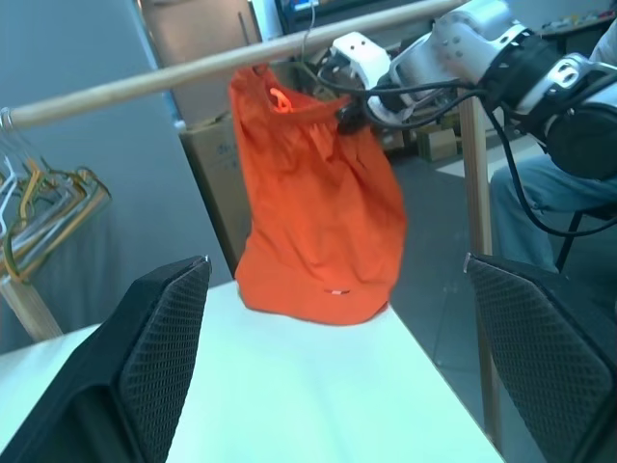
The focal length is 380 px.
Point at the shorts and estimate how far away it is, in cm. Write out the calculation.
Location: (314, 221)
Edges: (247, 196), (400, 191)
Span in pixels = sqrt((400 - 247)^2 + (196 - 191)^2) = 153 px
True span: about 21.1 cm
Distance = focal length * true span / span in pixels = 380 * 21.1 / 153 = 52.4 cm
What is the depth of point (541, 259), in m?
1.043
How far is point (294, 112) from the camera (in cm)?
46.6
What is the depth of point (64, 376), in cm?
5.8
